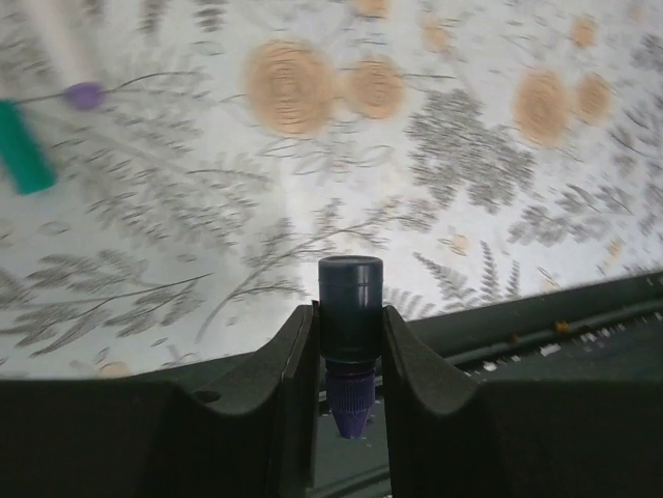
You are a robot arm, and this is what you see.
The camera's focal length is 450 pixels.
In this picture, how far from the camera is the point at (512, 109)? 23.9 cm
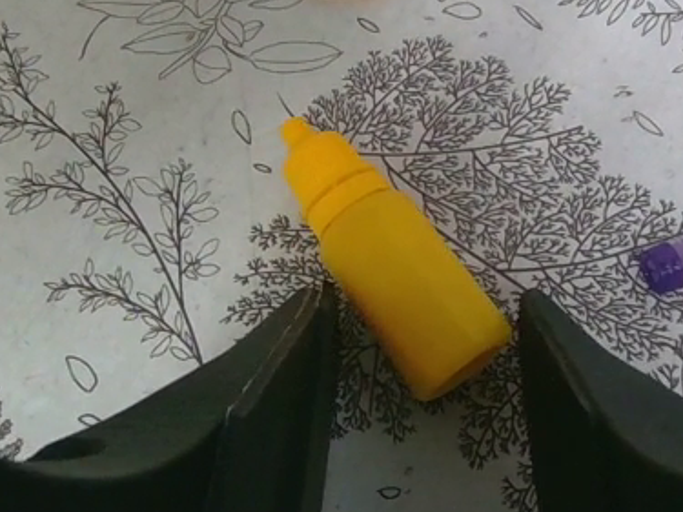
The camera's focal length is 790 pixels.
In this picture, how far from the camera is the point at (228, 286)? 16.1 cm
